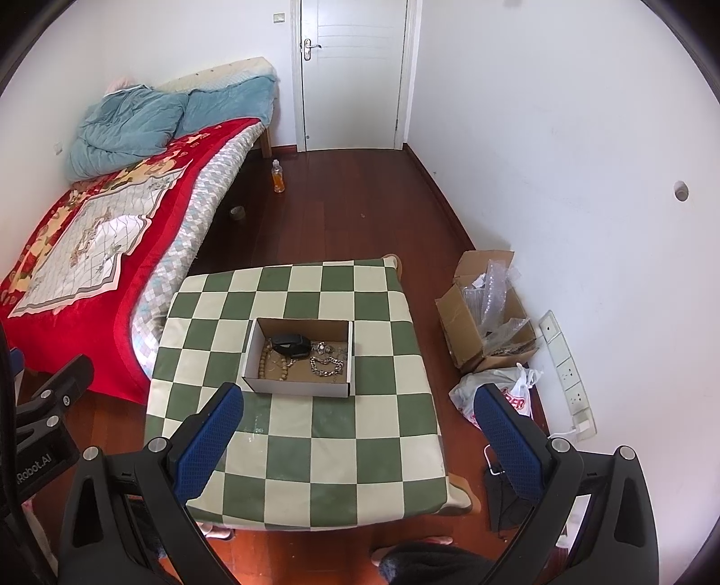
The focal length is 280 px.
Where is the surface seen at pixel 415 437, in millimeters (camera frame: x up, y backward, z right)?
(-225, -429, 97)

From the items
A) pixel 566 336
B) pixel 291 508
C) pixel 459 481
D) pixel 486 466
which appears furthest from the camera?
pixel 486 466

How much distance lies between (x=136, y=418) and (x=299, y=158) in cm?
214.8

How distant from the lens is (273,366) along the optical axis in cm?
49.9

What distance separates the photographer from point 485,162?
105.5 cm

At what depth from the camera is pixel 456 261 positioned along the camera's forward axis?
1.34 meters

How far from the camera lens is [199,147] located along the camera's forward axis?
3.759ft

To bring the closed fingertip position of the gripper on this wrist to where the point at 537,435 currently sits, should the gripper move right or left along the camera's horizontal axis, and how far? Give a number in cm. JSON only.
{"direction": "right", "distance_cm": 5.7}

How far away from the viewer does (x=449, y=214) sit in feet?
4.96

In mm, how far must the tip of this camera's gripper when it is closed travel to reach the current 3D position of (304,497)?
365

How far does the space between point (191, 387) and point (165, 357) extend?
0.11 meters

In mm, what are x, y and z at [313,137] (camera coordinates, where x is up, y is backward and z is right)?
(1433, -2039, -381)

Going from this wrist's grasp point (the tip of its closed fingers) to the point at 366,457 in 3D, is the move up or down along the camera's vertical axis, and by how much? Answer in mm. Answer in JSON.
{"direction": "down", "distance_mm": 212}

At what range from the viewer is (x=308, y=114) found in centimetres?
185.5

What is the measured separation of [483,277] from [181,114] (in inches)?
85.88

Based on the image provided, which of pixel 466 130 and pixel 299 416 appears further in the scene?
pixel 466 130

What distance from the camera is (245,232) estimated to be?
4.660 ft

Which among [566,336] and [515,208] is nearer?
[566,336]

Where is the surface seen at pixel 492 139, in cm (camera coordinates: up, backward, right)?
(72.4, -94.7, 58.9)

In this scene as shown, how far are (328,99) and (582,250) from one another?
208.2cm

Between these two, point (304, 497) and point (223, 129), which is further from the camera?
point (223, 129)

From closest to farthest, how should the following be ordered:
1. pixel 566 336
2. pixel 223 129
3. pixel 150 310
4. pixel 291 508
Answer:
pixel 291 508, pixel 150 310, pixel 566 336, pixel 223 129

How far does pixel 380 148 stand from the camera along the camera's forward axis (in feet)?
7.18

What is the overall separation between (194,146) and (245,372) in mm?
1497

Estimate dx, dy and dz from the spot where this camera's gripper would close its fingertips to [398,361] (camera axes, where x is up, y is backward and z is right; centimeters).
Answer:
(-6.9, -39.0, 7.5)

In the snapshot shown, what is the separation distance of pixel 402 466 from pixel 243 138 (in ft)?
5.35

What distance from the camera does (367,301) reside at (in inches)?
23.68
